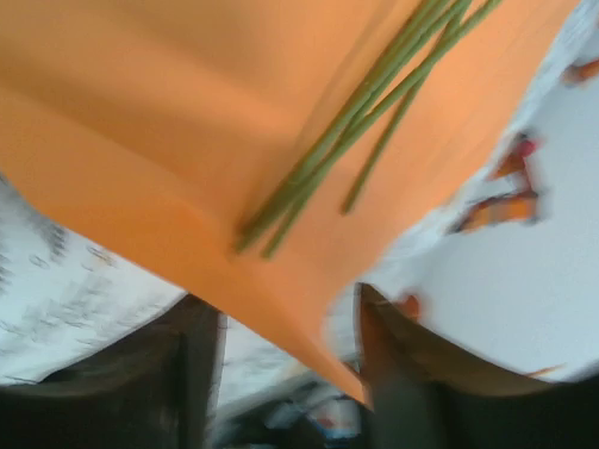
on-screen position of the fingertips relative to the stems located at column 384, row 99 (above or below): below
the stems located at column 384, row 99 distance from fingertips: 0.14 m
